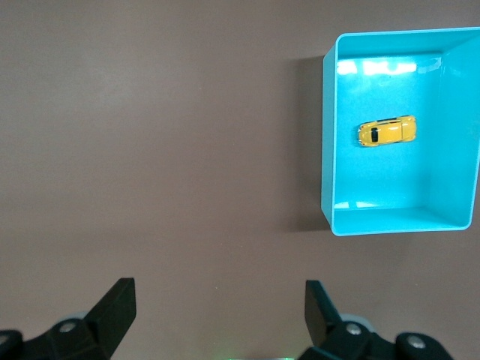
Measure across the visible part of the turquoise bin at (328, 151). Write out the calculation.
Physical span ≈ 31.7 cm
Opposite edges: (400, 31), (400, 232)
Apparent span = 232 − 31 = 201 px
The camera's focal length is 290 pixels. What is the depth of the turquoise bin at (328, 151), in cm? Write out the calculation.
Depth = focal length × physical span ÷ apparent span = 290 × 31.7 ÷ 201 = 45.7 cm
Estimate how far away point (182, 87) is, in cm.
53.5
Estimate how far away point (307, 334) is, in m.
0.652
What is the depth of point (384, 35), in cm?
43.0
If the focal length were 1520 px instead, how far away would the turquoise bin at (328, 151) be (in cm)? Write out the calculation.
Depth = focal length × physical span ÷ apparent span = 1520 × 31.7 ÷ 201 = 239.7 cm
